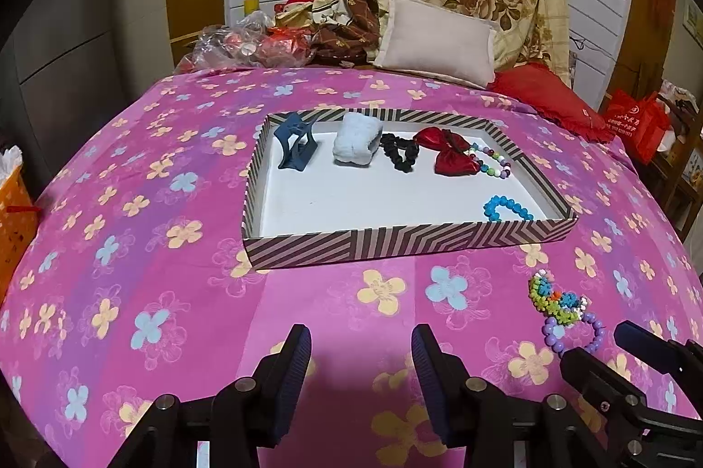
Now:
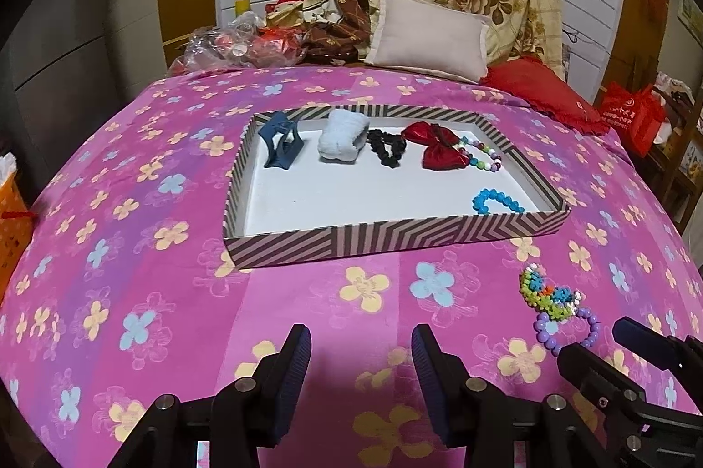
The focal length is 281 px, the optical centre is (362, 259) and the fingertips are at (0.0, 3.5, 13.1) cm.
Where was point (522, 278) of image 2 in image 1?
[531, 283]
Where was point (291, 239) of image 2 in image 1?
[311, 242]
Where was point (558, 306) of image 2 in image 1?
[565, 311]
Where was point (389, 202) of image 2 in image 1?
[402, 207]
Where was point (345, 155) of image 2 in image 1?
[360, 159]
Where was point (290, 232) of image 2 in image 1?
[311, 234]
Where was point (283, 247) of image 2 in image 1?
[302, 249]
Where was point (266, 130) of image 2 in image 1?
[281, 131]
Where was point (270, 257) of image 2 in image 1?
[289, 258]
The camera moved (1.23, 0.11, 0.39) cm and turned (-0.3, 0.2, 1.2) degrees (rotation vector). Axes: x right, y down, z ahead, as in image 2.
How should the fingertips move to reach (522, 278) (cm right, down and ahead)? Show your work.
Match in image 1: (531, 283)
Lens distortion: too large to triangulate
Depth ≈ 21.5 cm
Right of the camera ≈ 13.9 cm
Down from the camera ≈ 1.6 cm
From the fingertips = (right, down, depth) − fingertips = (13.9, 1.6, 21.5) − (0.0, 3.5, 13.1) = (13.9, -1.9, 8.4) cm
Between the fingers? no
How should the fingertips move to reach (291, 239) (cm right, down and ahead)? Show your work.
Match in image 1: (311, 242)
Lens distortion: small
Corrected for the turn = (311, 242) rotated by (0.3, -0.2, -1.2) degrees = (310, 242)
Parallax in x = 310 − 291 = 19 px
Pixels from centre = 310 − 362 = -52 px
Depth = (focal length × move right − pixels from centre × move ahead) ÷ parallax = (281 × 1.23 − (-52) × 0.39) ÷ 19 = (345.63 − (-20.28)) ÷ 19 = 365.91 ÷ 19 = 19.3 cm
Right of the camera = (x − centre x) × depth ÷ focal length = (291 − 362) × 19.3 ÷ 281 = -4.9 cm
Down from the camera = (y − centre y) × depth ÷ focal length = (239 − 259) × 19.3 ÷ 281 = -1.4 cm
From the fingertips = (right, down, depth) − fingertips = (-4.9, -1.4, 19.3) − (0.0, 3.5, 13.1) = (-4.9, -4.9, 6.2) cm
Between the fingers? no
